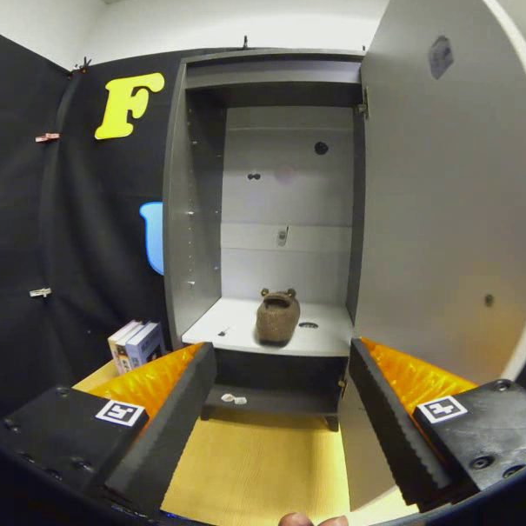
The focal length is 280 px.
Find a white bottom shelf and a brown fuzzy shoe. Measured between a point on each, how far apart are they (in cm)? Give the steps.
White bottom shelf: at (235, 330), depth ≈ 54.9 cm
Brown fuzzy shoe: at (276, 317), depth ≈ 50.1 cm
Difference across the image ≈ 10.5 cm
Depth difference = 54.9 - 50.1 = 4.8 cm
Distance = sqrt(difference across the image^2 + depth difference^2) = sqrt(10.5^2 + 4.8^2) = 11.5 cm
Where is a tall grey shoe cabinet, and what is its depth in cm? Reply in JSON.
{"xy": [196, 187], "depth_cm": 57.8}
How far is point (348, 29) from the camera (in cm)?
94.8
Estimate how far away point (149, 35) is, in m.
0.911
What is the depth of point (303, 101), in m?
0.654
